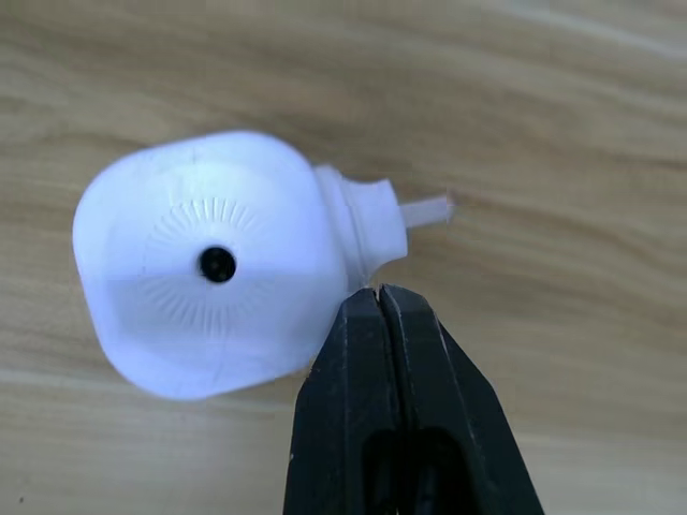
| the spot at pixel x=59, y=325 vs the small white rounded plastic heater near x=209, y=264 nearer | The small white rounded plastic heater near x=209, y=264 |
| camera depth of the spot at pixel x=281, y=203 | 9.3 centimeters |
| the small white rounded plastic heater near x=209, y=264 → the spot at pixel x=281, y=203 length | 2.2 centimeters |
